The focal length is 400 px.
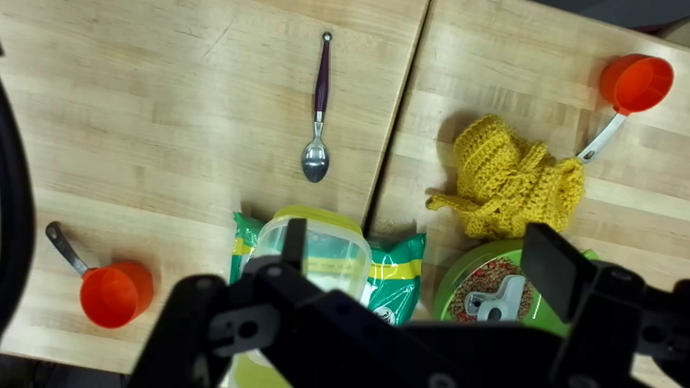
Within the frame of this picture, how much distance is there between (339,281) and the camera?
0.472 meters

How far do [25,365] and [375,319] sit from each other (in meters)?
1.847

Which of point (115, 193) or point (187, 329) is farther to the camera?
point (115, 193)

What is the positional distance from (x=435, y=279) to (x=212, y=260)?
0.292m

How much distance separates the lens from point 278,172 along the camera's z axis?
1.572ft

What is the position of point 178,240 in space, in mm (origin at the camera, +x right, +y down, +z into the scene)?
(-207, 56, 490)

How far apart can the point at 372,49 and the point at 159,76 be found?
241mm

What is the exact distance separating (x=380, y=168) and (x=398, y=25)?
0.166 metres

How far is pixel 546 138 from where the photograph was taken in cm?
49.3

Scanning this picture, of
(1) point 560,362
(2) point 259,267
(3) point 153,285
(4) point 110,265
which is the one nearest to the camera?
(1) point 560,362

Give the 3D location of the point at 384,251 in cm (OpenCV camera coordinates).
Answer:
(4.6, 6.7, 46.6)

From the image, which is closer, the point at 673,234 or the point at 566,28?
the point at 566,28

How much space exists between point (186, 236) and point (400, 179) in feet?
0.900

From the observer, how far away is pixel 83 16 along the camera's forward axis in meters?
0.420

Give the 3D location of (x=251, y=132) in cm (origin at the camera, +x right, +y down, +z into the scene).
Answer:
(-11.1, -7.3, 46.4)

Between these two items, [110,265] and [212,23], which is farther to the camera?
[110,265]

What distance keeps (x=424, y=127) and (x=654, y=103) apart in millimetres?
267

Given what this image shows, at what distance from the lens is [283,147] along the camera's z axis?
0.472m

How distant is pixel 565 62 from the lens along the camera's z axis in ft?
1.557

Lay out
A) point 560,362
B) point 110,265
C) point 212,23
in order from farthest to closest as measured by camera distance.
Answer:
1. point 110,265
2. point 212,23
3. point 560,362

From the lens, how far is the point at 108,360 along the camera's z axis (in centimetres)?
52.3

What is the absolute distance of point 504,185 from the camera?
0.426 meters

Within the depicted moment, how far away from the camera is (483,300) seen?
51.0 centimetres
